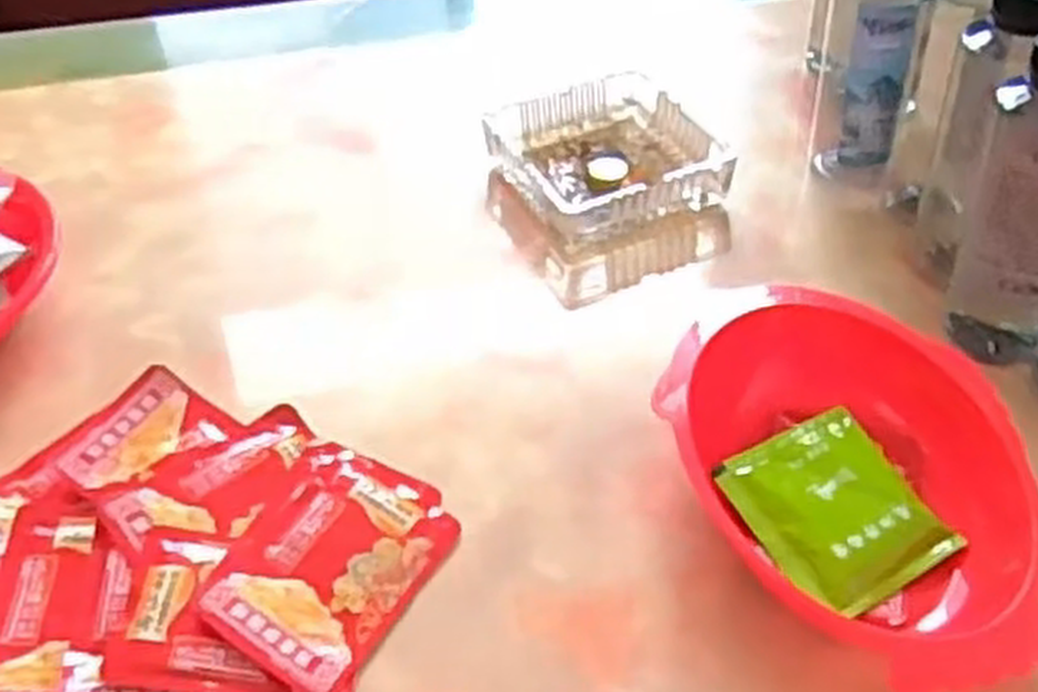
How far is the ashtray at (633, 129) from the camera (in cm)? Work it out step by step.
Edges: (506, 179), (708, 129)
Actual span ≈ 13.0 cm
Span in pixels = √((708 − 506)² + (179 − 129)²) = 208 px
Focal length ≈ 1100 px
Depth = focal length × actual span / span in pixels = 1100 × 13.0 / 208 = 68.8 cm
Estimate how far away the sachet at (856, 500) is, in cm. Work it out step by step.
Edges: (764, 439), (903, 590)
Actual span ≈ 9.2 cm
Span in pixels = √((903 − 764)² + (590 − 439)²) = 205 px
Depth = focal length × actual span / span in pixels = 1100 × 9.2 / 205 = 49.4 cm
